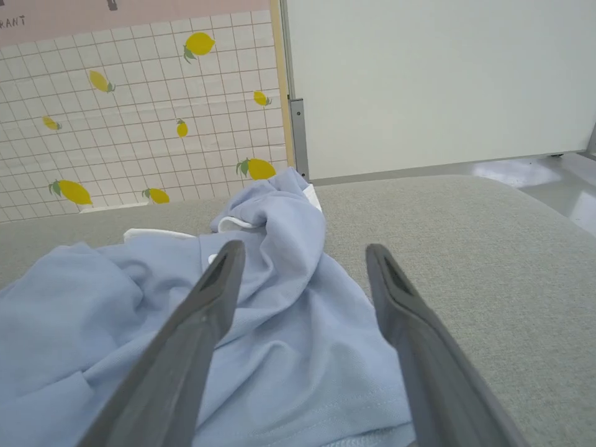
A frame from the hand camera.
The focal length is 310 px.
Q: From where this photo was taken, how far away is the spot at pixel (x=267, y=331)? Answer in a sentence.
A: The depth is 212 millimetres.
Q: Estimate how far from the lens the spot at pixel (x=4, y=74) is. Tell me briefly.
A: Somewhere near 745 millimetres.
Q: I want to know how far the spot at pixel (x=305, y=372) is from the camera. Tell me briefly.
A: Looks like 181 millimetres.
